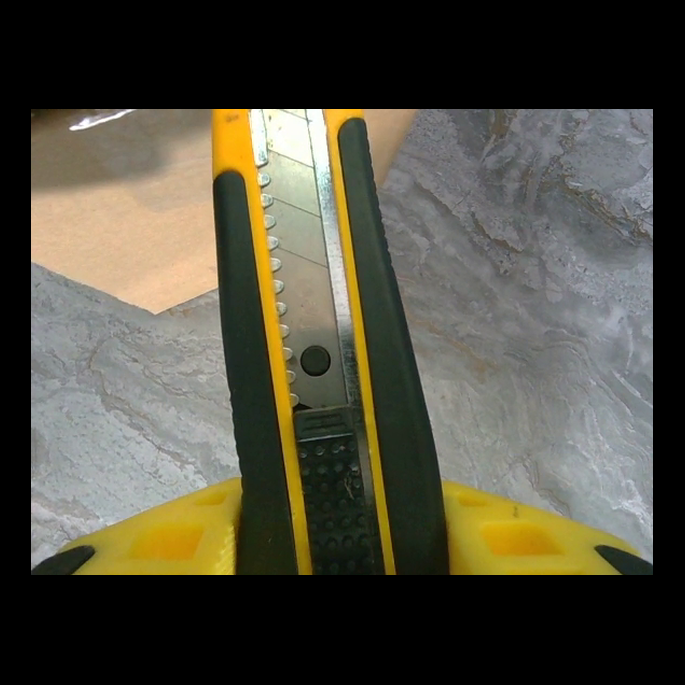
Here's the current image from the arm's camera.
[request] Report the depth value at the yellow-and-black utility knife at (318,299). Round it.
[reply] 3 inches
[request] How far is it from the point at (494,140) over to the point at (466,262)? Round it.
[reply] 3 inches
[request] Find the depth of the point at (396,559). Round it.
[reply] 3 inches
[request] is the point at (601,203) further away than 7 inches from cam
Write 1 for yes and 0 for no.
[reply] 1
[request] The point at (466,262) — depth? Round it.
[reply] 10 inches
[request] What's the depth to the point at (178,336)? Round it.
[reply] 9 inches
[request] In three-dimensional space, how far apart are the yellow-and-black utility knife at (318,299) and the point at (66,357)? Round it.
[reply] 8 inches
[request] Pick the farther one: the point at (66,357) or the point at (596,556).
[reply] the point at (66,357)
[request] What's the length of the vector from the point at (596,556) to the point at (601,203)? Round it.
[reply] 11 inches
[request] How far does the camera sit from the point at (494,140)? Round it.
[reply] 11 inches
